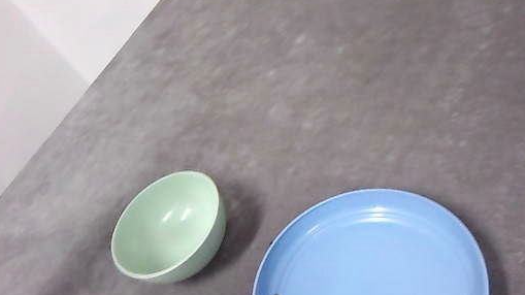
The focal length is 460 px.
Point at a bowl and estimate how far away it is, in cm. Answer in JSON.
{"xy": [168, 227], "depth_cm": 56.1}
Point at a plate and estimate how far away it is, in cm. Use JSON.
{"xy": [371, 290], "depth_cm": 40.9}
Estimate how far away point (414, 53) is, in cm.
55.8
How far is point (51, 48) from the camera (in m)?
1.31
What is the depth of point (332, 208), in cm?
45.3
